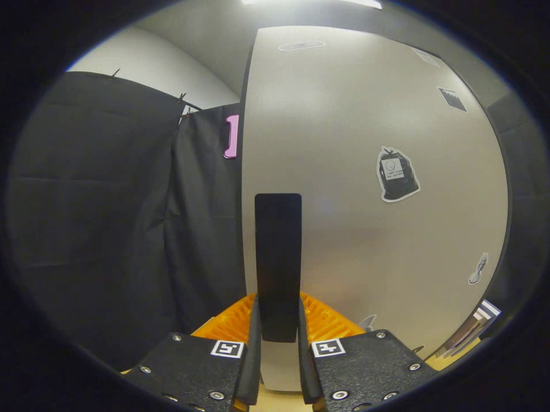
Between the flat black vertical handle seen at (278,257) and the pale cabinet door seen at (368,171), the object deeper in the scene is the pale cabinet door.
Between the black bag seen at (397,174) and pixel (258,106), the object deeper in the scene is pixel (258,106).
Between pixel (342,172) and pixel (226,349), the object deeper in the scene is pixel (342,172).
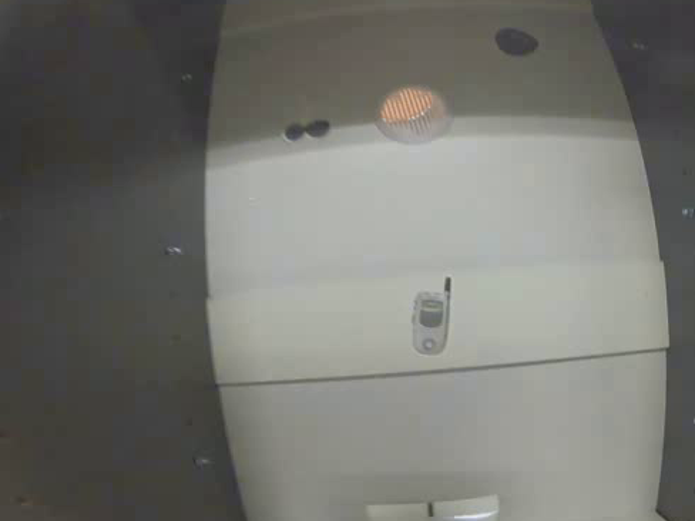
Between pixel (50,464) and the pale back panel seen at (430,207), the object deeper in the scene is the pale back panel seen at (430,207).
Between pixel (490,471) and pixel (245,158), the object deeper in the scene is pixel (245,158).
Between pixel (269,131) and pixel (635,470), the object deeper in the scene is pixel (269,131).
